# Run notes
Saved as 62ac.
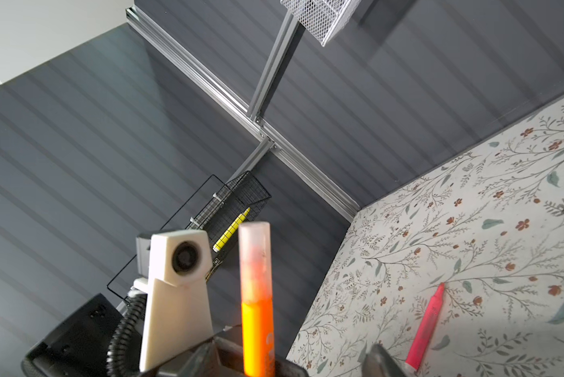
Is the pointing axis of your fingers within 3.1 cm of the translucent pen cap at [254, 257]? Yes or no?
Yes
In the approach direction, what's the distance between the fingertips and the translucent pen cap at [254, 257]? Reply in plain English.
About 4.1 cm along the axis.
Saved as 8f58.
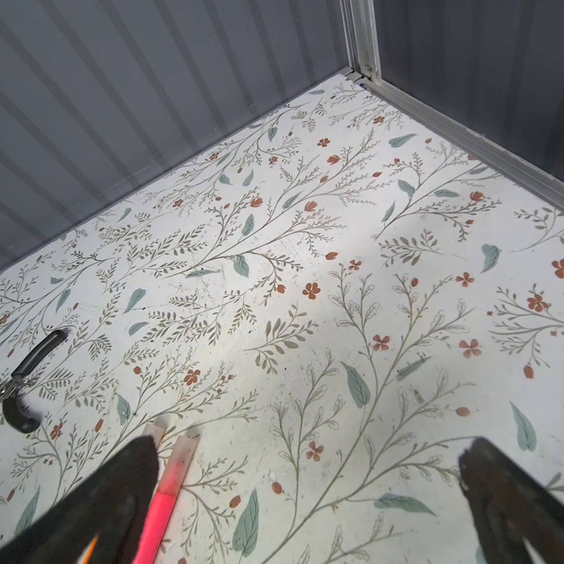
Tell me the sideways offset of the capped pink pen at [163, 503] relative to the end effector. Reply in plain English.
9.9 cm to the left, approximately.
